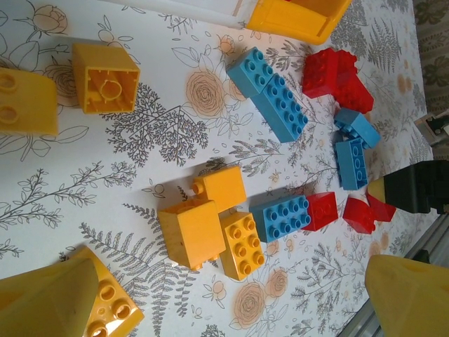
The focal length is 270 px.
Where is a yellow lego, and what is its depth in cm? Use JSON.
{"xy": [106, 73], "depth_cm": 16.4}
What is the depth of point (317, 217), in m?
0.289
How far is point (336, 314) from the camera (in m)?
0.342
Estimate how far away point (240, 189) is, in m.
0.233
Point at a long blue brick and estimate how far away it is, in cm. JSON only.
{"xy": [349, 150], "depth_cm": 33.9}
